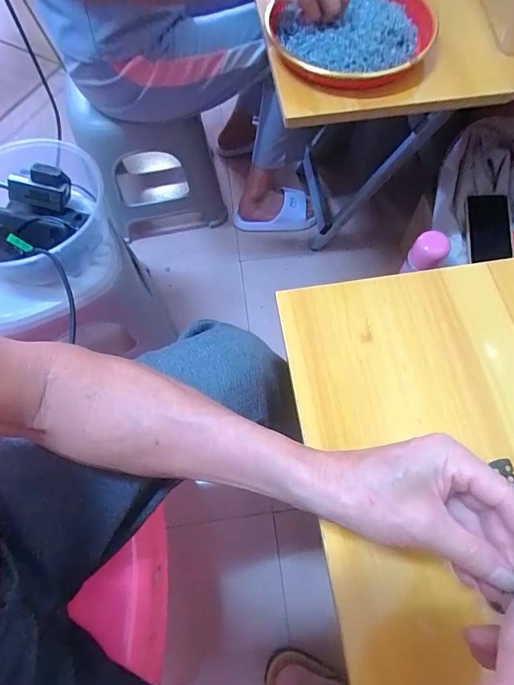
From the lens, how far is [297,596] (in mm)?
710

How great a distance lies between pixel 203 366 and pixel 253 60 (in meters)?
0.684

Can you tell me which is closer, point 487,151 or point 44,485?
point 44,485

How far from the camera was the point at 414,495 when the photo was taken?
232mm

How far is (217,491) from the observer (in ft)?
2.601

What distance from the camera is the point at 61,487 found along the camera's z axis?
1.211 feet

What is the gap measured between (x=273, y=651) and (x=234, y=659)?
0.069m

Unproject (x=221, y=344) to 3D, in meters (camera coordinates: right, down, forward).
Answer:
(-0.031, 0.003, 0.360)

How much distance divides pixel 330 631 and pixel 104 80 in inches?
39.67

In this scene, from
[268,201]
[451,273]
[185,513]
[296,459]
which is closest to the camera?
[296,459]

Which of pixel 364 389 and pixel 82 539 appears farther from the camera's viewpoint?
pixel 82 539

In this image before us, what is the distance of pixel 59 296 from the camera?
0.650 meters

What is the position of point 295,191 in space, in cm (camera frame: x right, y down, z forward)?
(9.8, -37.5, 102.9)

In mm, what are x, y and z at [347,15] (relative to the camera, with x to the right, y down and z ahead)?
(120, -428, 547)

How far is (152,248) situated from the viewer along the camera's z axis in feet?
3.430

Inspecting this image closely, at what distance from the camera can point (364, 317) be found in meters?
0.383

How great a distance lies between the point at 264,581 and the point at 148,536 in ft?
1.130

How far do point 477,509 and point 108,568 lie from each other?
409mm

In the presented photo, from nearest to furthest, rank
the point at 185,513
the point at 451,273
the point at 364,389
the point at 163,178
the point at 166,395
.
the point at 166,395 → the point at 364,389 → the point at 451,273 → the point at 185,513 → the point at 163,178

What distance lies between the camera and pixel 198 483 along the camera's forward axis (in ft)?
2.610

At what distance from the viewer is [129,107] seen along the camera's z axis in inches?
30.15

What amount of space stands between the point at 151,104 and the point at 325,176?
46.4 cm

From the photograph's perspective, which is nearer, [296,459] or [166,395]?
[296,459]
